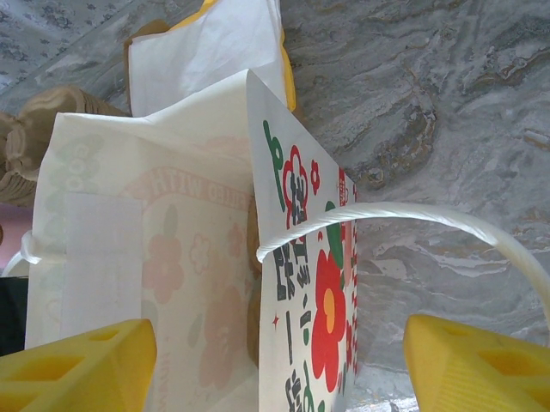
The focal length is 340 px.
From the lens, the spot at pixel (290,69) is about 0.351 m away.
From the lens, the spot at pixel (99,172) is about 0.188 m away.
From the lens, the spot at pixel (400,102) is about 0.366 m away.
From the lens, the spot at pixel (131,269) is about 0.207 m away.
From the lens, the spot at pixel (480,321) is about 0.316 m away.
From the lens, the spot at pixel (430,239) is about 0.340 m away.
